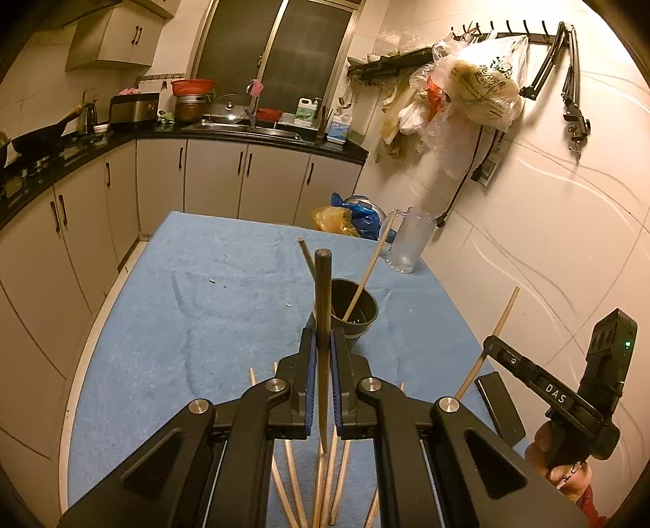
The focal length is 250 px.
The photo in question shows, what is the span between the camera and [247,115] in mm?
1496

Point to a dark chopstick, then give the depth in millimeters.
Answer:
[323,309], 106 millimeters

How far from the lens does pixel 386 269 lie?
0.598m

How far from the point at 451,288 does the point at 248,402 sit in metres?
0.796

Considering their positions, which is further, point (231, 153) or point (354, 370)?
point (231, 153)

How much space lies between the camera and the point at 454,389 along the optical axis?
353mm

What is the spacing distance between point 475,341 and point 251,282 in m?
0.491

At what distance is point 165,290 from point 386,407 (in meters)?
0.401

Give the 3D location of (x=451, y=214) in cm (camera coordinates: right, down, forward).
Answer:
(43.3, -19.2, 74.9)

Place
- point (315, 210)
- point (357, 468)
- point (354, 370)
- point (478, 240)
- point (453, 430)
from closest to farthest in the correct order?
1. point (453, 430)
2. point (354, 370)
3. point (357, 468)
4. point (478, 240)
5. point (315, 210)

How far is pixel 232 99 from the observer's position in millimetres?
1468

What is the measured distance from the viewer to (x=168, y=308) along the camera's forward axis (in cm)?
32.6

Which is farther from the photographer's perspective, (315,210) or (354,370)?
(315,210)

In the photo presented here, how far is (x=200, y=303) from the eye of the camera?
35.7cm

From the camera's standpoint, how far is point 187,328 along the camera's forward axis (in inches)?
12.37

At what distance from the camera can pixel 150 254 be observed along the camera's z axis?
1.305 feet

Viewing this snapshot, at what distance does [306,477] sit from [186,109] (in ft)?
6.158

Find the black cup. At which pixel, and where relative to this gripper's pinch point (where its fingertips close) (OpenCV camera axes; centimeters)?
(358, 313), offset (4.9, 2.4, 21.5)

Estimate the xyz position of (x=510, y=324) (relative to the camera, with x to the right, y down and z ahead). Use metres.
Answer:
(0.480, 0.137, 0.502)
